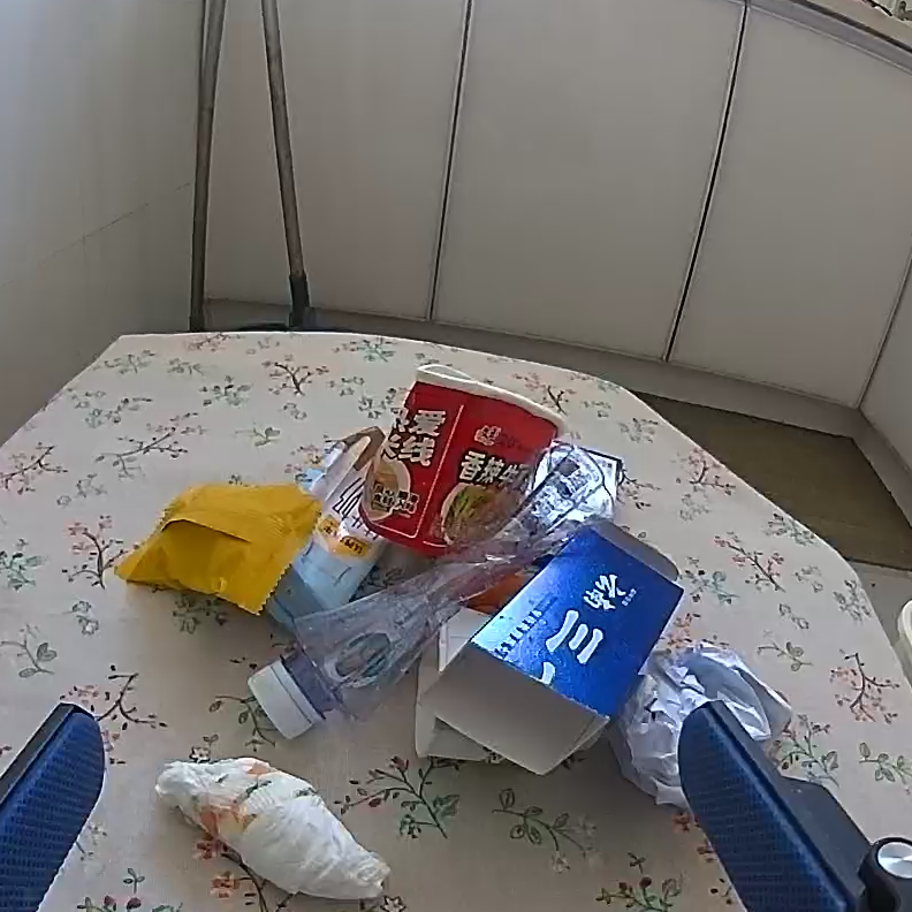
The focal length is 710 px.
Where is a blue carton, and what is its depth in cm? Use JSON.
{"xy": [552, 666], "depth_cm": 23.7}
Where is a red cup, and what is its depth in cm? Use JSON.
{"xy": [455, 463], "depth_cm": 32.9}
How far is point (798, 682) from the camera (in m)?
0.340
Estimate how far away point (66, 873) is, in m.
0.229
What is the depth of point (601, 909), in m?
0.240
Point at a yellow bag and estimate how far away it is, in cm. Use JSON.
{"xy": [219, 540], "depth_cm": 31.7}
